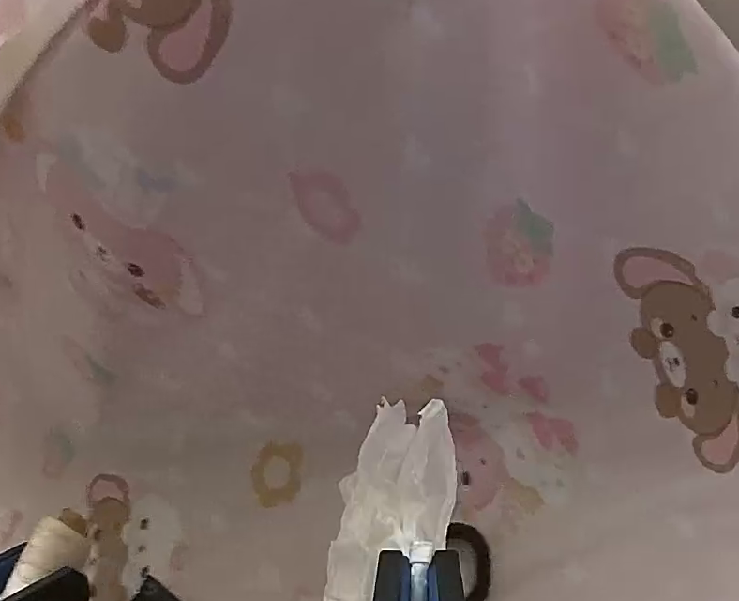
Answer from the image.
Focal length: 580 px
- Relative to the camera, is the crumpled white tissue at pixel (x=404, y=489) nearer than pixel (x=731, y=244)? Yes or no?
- yes
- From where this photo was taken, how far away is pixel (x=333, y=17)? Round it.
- roughly 14 cm
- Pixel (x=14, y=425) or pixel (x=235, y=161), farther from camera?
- pixel (x=14, y=425)
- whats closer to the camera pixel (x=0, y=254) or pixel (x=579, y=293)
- pixel (x=579, y=293)
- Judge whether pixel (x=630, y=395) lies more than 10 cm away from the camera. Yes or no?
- yes
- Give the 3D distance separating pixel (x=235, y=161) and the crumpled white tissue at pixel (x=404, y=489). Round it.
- roughly 11 cm
